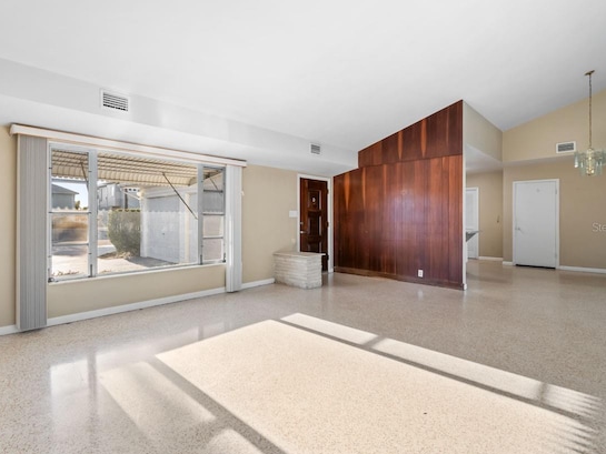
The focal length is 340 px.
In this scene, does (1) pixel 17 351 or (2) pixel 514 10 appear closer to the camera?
(1) pixel 17 351

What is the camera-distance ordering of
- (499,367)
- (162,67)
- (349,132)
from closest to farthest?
(499,367), (162,67), (349,132)

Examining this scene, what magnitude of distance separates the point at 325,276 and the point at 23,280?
17.1 ft

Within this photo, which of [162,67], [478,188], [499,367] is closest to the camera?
[499,367]

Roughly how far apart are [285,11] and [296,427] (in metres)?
3.40

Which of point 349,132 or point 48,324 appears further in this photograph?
point 349,132

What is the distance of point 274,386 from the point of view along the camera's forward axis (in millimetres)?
2545

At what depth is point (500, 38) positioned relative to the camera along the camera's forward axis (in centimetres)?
434

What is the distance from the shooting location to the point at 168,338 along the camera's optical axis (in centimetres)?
355

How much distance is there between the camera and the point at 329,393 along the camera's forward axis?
96.9 inches

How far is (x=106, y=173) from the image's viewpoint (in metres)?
4.53

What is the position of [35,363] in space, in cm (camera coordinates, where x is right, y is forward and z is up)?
(-233, 285, -119)

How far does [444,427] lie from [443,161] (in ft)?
17.0

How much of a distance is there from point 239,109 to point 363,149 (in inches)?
137

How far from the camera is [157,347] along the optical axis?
10.7 ft

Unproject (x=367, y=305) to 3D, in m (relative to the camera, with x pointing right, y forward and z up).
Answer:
(0.93, 5.00, -1.16)

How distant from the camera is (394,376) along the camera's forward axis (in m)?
2.73

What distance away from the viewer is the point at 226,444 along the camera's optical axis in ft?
6.12

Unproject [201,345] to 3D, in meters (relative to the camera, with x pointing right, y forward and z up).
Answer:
(-1.01, 3.34, -1.19)

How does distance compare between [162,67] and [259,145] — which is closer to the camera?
[162,67]

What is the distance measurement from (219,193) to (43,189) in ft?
8.32

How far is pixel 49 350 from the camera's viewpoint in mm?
3147

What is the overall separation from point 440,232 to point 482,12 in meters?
3.62
